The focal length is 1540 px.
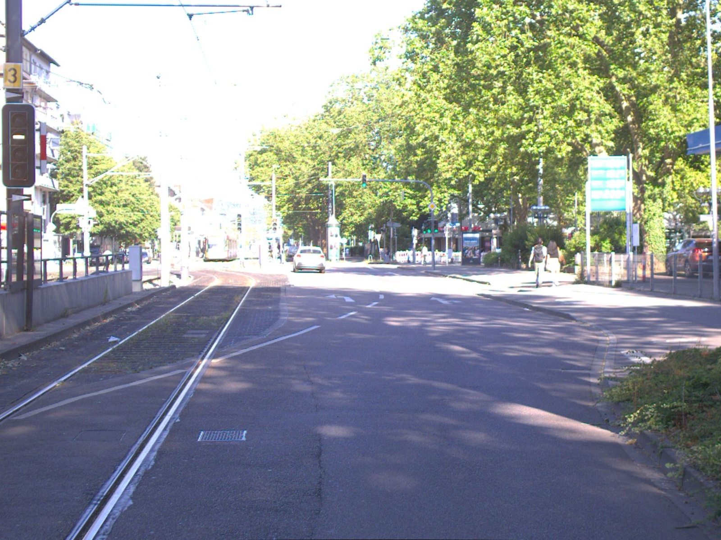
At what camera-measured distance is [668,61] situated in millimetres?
65445

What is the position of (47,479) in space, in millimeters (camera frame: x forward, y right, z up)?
(10179, -2062, -1368)

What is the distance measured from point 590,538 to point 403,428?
494 centimetres

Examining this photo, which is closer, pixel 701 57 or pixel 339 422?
pixel 339 422

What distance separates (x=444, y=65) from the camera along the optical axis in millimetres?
69824

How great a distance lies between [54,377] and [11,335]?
4189 mm

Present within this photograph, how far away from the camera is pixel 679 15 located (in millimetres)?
61848

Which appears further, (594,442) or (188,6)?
(188,6)

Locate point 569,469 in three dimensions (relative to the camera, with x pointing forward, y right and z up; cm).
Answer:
(1086, 147, -140)

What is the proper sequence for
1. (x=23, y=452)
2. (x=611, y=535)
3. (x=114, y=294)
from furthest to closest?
(x=114, y=294) > (x=23, y=452) > (x=611, y=535)

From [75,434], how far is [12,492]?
322cm

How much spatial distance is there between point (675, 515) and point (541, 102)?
2238 inches

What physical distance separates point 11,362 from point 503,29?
48.2m

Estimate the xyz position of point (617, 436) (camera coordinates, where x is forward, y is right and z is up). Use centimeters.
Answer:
(1277, 212, -137)

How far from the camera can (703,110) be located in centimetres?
6440

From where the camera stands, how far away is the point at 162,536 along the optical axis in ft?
27.4

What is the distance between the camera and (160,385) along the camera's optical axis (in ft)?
56.2

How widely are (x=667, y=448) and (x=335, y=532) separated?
3622 mm

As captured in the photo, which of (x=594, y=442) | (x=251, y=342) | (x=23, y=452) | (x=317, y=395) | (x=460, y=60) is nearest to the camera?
(x=23, y=452)

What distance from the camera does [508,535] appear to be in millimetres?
8368

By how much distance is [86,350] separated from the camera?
74.4 ft

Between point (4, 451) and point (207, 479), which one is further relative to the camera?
point (4, 451)

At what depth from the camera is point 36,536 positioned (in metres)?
8.32
